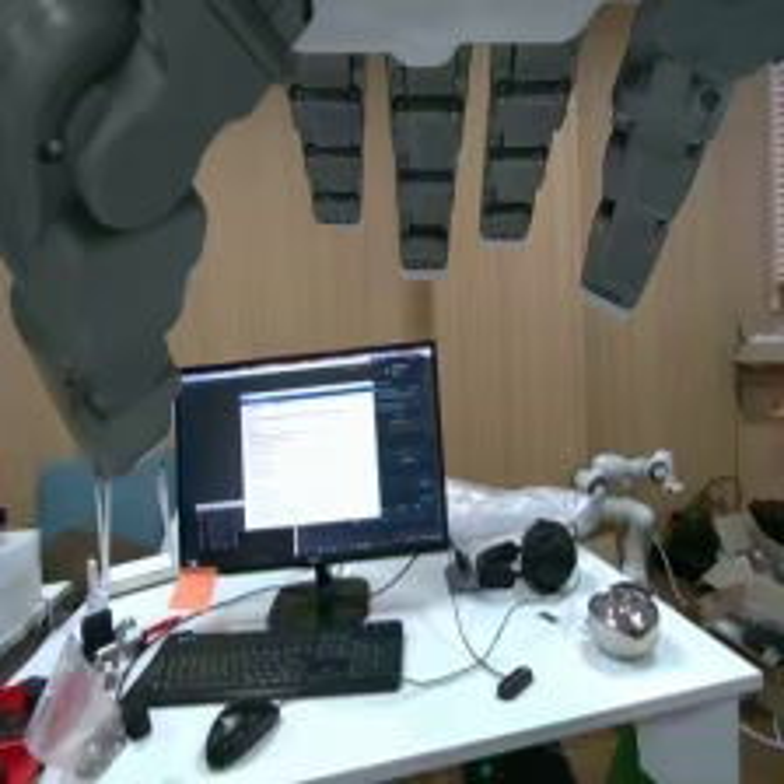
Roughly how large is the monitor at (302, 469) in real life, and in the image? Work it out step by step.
Actual size: about 53.0 cm
Opposite edges: (179, 477), (441, 460)
Size in pixels = sqrt((441 - 179)^2 + (477 - 460)^2) = 263 px
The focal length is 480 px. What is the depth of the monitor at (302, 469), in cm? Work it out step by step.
Depth = focal length * actual size / size in pixels = 480 * 53.0 / 263 = 96.7 cm
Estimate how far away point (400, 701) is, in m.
0.710
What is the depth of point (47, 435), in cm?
234.0
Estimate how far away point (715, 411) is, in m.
3.056
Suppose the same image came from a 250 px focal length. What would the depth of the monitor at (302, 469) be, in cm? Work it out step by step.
Depth = focal length * actual size / size in pixels = 250 * 53.0 / 263 = 50.4 cm
